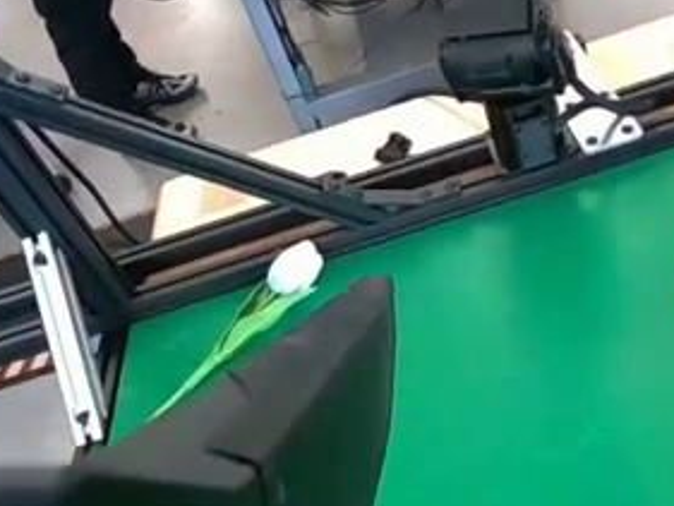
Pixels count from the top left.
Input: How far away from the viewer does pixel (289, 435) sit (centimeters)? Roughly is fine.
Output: Estimated at 7cm.
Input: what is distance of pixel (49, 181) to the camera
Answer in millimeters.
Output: Estimated at 585mm.
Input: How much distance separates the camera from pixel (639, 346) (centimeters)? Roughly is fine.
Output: It's about 48cm away.
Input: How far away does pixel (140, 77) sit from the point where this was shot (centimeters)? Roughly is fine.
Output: Close to 249cm.
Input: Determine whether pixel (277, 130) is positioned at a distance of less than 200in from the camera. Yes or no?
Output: yes
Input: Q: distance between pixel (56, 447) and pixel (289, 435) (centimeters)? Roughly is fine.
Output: It comes to 57cm.
